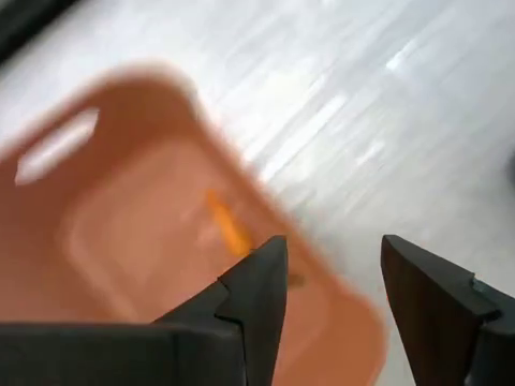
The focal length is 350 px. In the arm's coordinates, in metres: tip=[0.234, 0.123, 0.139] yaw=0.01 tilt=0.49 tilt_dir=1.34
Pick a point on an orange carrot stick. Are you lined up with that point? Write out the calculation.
Orange carrot stick: pixel (225, 224)
Going straight down, the gripper lands at: (301, 251)
Gap right in the picture ≈ -0.048 m
Gap up in the picture ≈ 0.017 m
Picture right, in the arm's axes = (cos(yaw), sin(yaw)) = (cos(0.01), sin(0.01)) = (1.000, 0.010)
Picture up, in the arm's axes = (-sin(yaw), cos(yaw)) = (-0.010, 1.000)
Move = gap right × picture right + gap up × picture up = -0.048 × (1.000, 0.010) + 0.017 × (-0.010, 1.000) = (-0.048, 0.017) m
Goal = tip + move = (0.234, 0.123) + (-0.048, 0.017) = (0.186, 0.140) m
Length of the move = √((-0.048)² + 0.017²) = 0.051 m
Lined up (within 0.02 m)? 0.051 ≥ 0.02, so no
